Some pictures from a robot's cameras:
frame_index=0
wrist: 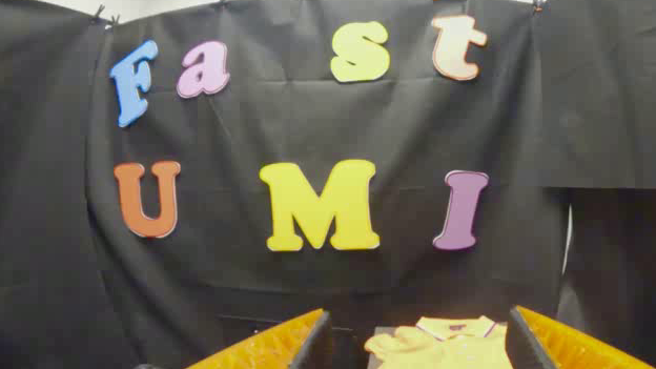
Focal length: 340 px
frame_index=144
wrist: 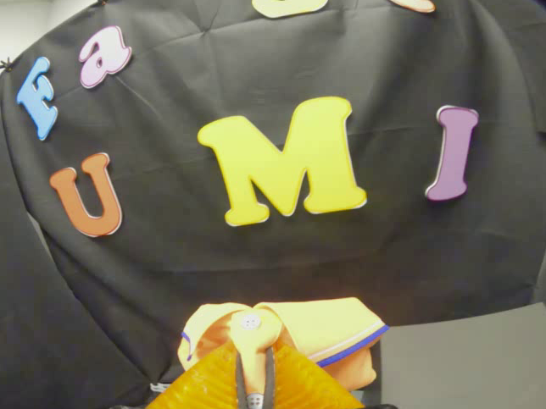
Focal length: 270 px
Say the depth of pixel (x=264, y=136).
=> ~62.2 cm
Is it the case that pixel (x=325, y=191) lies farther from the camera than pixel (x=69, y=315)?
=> no
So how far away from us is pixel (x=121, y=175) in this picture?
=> ~70.9 cm
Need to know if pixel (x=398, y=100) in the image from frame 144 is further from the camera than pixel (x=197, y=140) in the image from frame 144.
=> no
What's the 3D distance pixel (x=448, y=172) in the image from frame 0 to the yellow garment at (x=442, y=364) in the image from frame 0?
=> ~67.4 cm
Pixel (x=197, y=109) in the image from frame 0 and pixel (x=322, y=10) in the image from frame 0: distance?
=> ~57.2 cm
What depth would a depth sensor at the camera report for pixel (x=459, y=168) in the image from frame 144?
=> ~59.3 cm
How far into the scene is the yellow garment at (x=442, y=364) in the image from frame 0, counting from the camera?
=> ~51.4 cm
